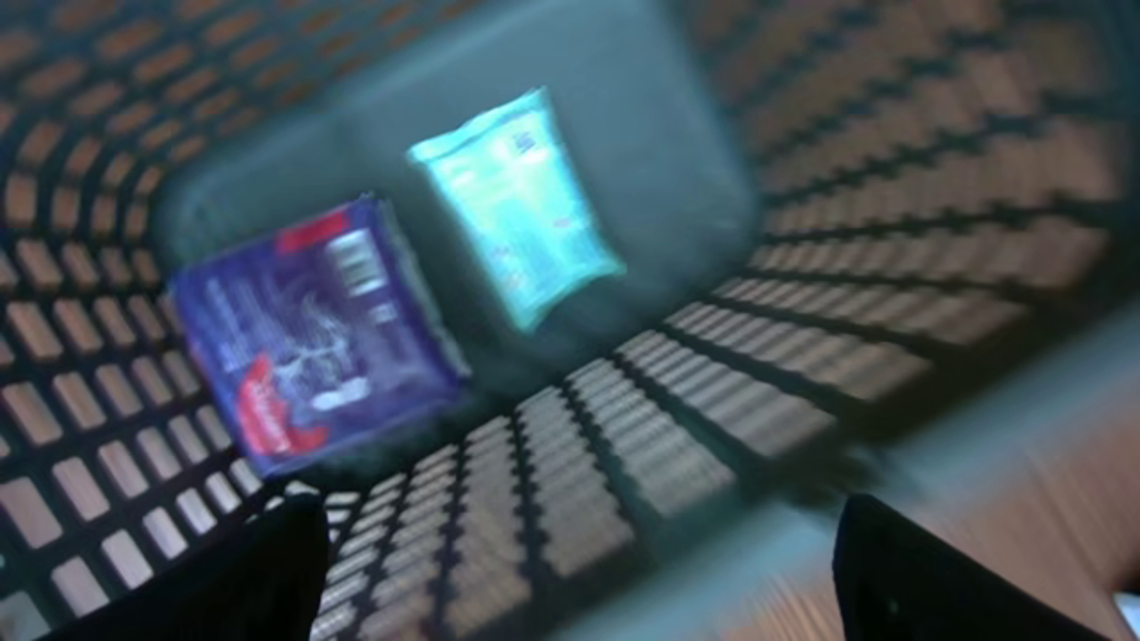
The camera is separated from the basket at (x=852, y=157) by 28.8 centimetres.
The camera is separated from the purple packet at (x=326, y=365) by 31.0 centimetres.
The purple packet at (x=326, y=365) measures 11.7 centimetres across.
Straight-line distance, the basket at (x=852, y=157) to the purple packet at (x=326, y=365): 29.3 centimetres.
